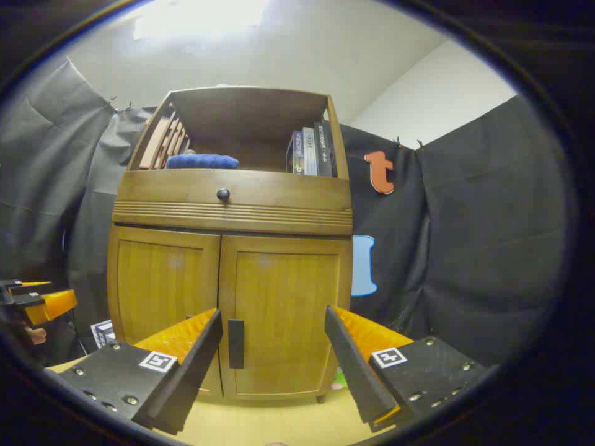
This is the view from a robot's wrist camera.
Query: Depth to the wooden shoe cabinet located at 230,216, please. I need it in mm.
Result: 372
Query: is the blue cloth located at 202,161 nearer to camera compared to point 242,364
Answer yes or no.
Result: no
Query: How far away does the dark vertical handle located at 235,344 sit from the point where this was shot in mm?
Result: 302
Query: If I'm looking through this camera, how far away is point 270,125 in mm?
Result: 742
